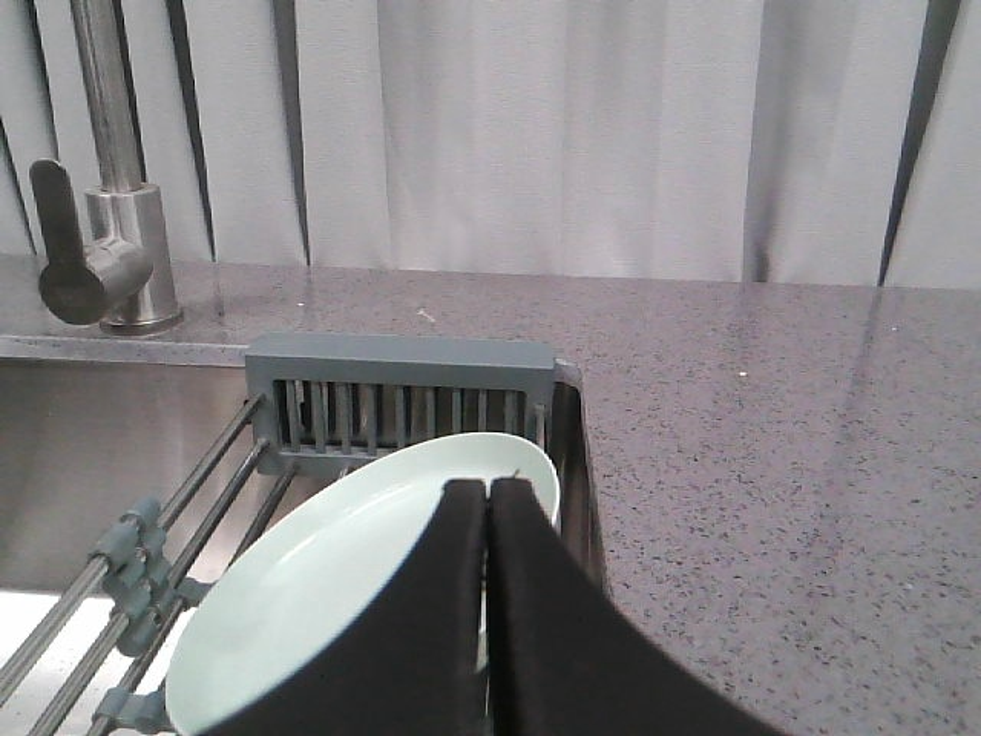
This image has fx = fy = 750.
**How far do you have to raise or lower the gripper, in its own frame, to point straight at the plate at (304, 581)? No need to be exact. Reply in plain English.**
Estimate: 17 centimetres down.

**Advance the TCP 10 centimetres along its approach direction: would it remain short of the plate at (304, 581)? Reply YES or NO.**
YES

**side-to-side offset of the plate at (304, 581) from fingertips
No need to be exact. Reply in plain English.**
About 9 centimetres to the left.

